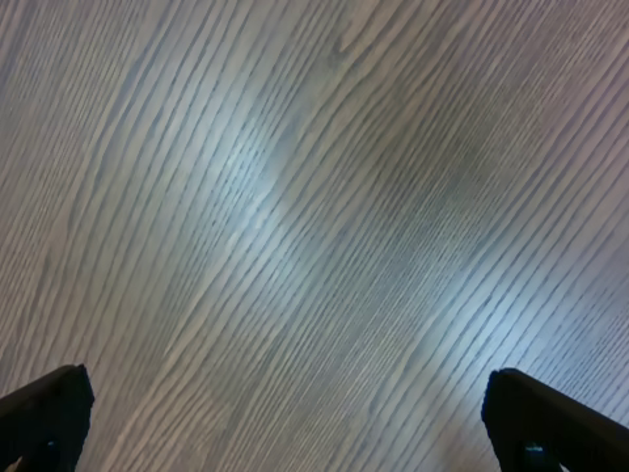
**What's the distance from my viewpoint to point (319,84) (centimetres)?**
Around 30.0 centimetres

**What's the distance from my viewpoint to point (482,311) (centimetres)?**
Around 33.4 centimetres

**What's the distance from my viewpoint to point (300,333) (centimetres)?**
Around 33.9 centimetres

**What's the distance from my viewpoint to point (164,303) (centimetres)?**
Around 33.4 centimetres

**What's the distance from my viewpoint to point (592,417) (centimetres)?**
Around 7.1 centimetres

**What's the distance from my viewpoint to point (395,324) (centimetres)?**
Around 33.7 centimetres

